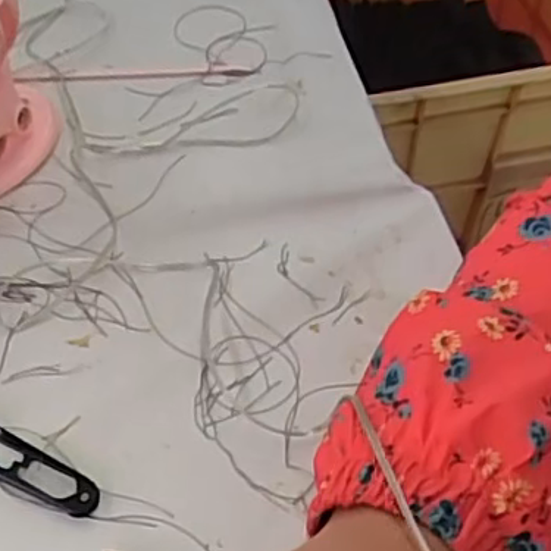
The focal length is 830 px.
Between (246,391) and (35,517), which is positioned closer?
(35,517)

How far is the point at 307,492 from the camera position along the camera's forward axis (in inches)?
14.54

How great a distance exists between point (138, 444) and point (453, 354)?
0.155 m

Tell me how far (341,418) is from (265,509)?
0.196 feet

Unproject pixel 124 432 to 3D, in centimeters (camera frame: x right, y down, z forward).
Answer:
(-7.1, 7.4, 38.3)

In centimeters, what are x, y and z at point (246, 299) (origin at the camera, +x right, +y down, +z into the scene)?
(-1.5, 1.2, 43.1)

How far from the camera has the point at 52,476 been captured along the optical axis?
36.5 cm

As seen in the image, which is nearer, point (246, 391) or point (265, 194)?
point (246, 391)

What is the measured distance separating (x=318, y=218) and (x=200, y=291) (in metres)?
0.085

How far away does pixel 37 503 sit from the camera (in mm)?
360

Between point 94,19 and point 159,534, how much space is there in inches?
14.53

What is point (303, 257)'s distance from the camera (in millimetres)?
451

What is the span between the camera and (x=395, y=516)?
281mm

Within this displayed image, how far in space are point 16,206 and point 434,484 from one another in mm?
289

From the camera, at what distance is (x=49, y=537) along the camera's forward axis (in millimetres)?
354

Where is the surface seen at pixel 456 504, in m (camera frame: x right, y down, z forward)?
(0.062, 0.079, 0.282)

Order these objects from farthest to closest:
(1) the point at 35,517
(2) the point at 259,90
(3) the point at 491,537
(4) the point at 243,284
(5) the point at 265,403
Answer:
1. (2) the point at 259,90
2. (4) the point at 243,284
3. (5) the point at 265,403
4. (1) the point at 35,517
5. (3) the point at 491,537

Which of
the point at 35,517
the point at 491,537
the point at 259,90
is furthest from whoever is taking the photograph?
the point at 259,90

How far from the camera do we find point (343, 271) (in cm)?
44.8

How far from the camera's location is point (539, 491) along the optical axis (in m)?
0.292

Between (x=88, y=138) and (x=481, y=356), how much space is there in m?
0.286

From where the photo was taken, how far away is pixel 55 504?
0.359 metres

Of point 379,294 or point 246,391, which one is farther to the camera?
point 379,294
